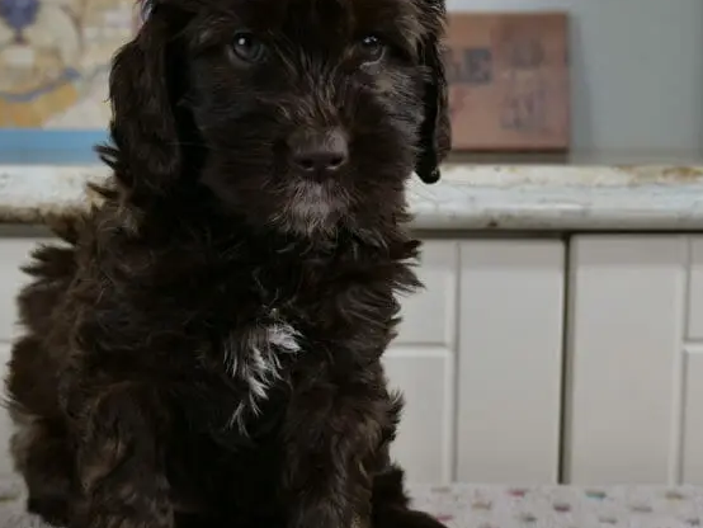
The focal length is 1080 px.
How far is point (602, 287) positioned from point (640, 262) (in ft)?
0.20

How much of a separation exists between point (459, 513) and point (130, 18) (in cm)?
103

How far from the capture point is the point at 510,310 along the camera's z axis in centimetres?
151

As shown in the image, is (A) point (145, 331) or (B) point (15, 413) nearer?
(A) point (145, 331)

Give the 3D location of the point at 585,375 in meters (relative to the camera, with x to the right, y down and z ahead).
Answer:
(0.32, 0.15, 1.52)

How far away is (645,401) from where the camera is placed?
60.1 inches

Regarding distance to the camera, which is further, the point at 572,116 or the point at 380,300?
the point at 572,116

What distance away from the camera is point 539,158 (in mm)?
1689

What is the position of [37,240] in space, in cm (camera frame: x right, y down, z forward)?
(-43, -3, 146)

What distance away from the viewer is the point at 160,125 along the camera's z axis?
873 mm

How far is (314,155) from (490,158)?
918 mm

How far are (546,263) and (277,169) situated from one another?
768 mm

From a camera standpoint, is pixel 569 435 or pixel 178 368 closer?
pixel 178 368

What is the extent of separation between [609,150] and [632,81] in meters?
0.14

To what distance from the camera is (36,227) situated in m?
1.46

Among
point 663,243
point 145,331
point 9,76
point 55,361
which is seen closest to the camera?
point 145,331

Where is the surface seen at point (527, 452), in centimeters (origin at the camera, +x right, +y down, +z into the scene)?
(24, 26, 154)

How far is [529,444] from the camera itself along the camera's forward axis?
60.8 inches

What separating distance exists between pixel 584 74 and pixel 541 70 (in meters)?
0.11

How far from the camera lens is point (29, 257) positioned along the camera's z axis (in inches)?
56.9

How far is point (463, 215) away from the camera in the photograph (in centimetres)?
144

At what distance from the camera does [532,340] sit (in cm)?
151

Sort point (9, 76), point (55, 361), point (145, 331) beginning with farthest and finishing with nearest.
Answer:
point (9, 76) > point (55, 361) > point (145, 331)
